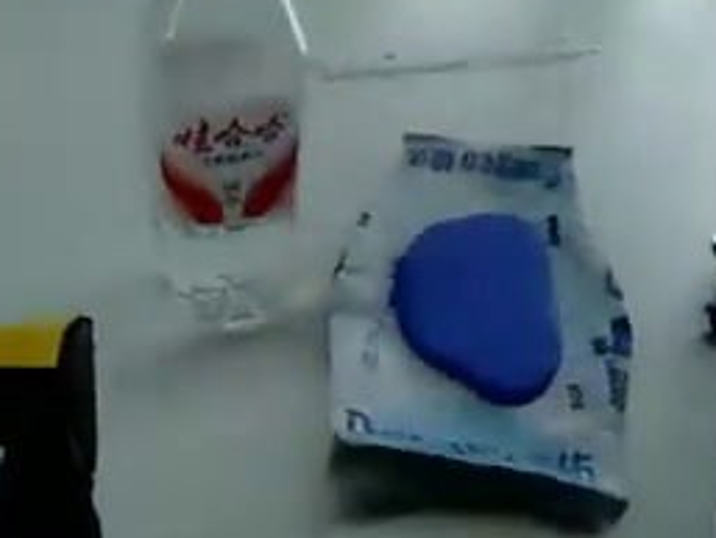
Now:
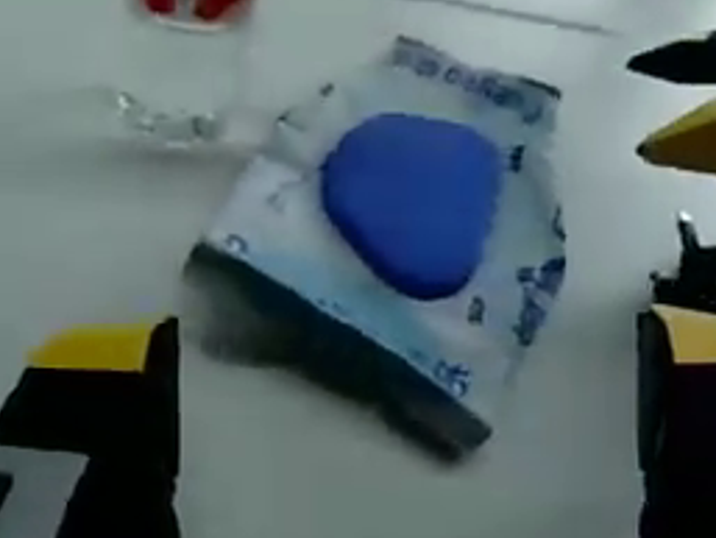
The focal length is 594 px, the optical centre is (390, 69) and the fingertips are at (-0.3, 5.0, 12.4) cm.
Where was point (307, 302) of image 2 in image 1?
[441, 456]
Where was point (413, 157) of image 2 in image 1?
[466, 263]
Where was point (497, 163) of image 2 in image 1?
[539, 241]
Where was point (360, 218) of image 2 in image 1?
[446, 346]
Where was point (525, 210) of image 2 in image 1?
[577, 281]
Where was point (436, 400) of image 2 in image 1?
[576, 496]
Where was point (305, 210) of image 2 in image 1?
[395, 356]
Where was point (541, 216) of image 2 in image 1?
[594, 281]
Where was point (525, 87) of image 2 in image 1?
[538, 155]
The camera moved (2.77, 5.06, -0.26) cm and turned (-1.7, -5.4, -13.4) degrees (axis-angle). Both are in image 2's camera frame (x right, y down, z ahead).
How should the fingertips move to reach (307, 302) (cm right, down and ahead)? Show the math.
Match in image 1: (441, 456)
Lens distortion: too large to triangulate
Depth by eye: about 15.5 cm
Right of the camera: about -2.3 cm
Down from the camera: about 6.5 cm
From the fingertips = (right, down, depth) - fingertips = (-2.3, 6.5, 15.5) - (-0.3, 5.0, 12.4) = (-2.0, 1.5, 3.1) cm
Between the fingers? no
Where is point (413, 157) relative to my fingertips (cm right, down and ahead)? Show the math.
Match in image 1: (466, 263)
Lens distortion: too large to triangulate
Depth by eye: about 25.7 cm
Right of the camera = (x - centre x) * depth / focal length = (413 - 390) * 25.7 / 594 = 1.0 cm
Down from the camera = (y - centre y) * depth / focal length = (157 - 69) * 25.7 / 594 = 3.8 cm
From the fingertips = (right, down, depth) - fingertips = (1.0, 3.8, 25.7) - (-0.3, 5.0, 12.4) = (1.3, -1.2, 13.3) cm
Between the fingers? no
